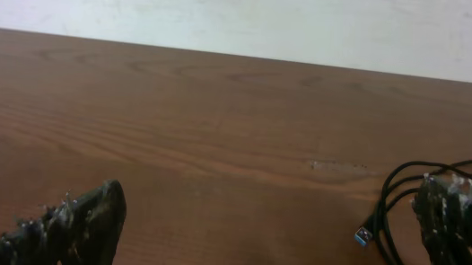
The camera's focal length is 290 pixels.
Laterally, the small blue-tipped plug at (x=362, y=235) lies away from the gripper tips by 0.092 m to the right.
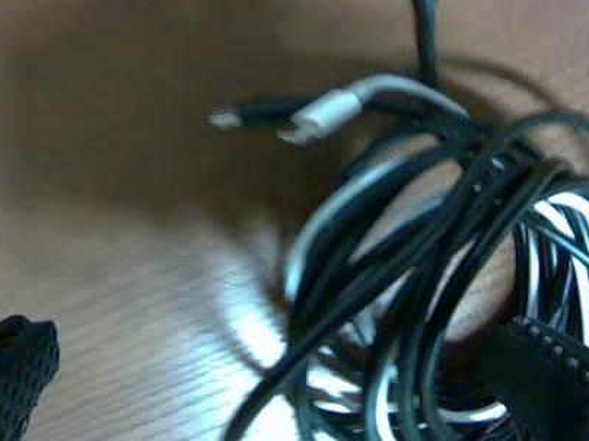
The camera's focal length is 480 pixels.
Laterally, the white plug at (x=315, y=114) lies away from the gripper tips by 0.014 m to the right.
